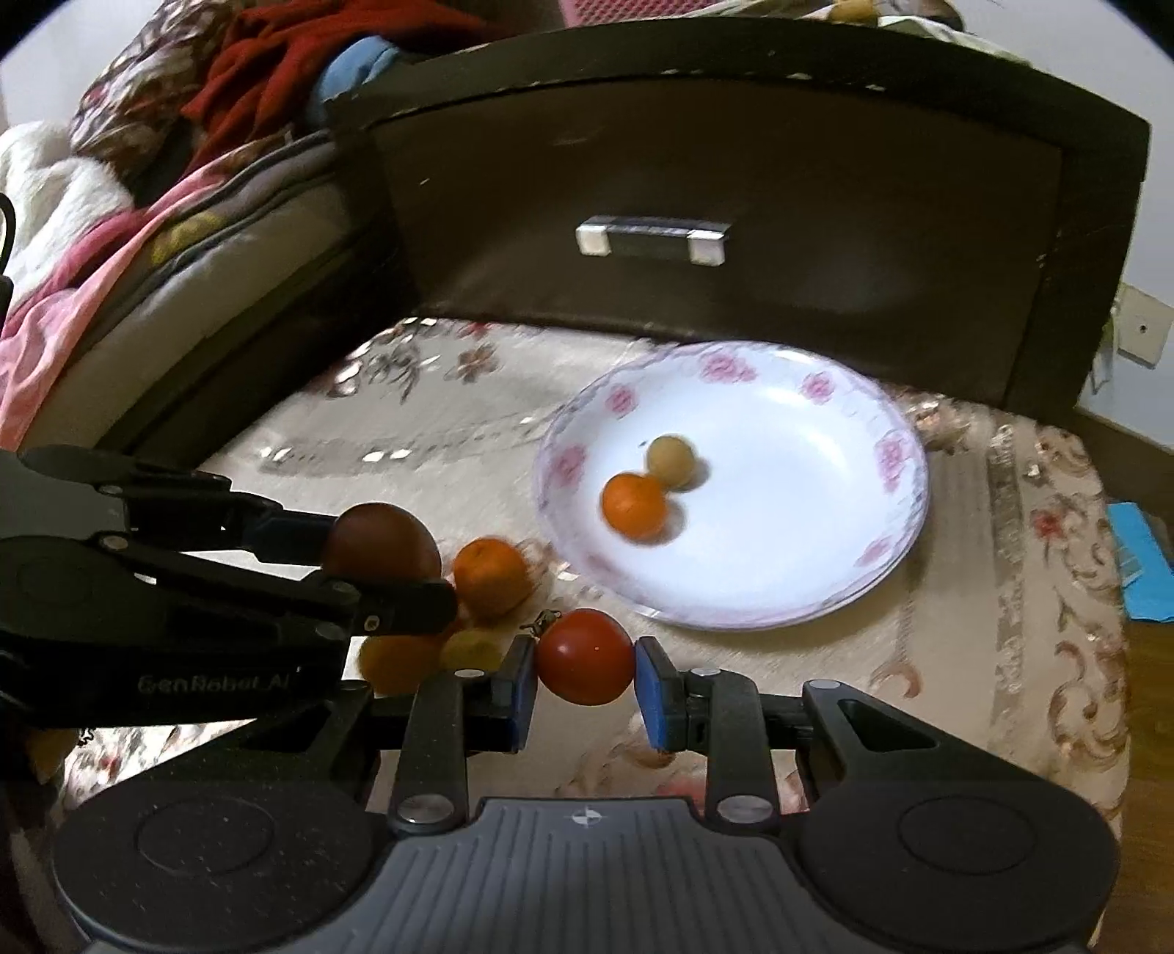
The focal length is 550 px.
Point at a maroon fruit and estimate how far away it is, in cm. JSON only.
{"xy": [380, 542], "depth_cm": 16.6}
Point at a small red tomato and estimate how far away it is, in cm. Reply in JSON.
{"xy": [584, 655], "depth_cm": 13.2}
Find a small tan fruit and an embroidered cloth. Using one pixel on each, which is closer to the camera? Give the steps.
Small tan fruit: pixel (669, 459), depth ~ 25.4 cm
Embroidered cloth: pixel (1026, 586), depth ~ 19.3 cm
Depths: 19.3 < 25.4
Answer: embroidered cloth
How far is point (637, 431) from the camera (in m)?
0.293
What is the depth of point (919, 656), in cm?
18.9
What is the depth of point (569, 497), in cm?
25.5
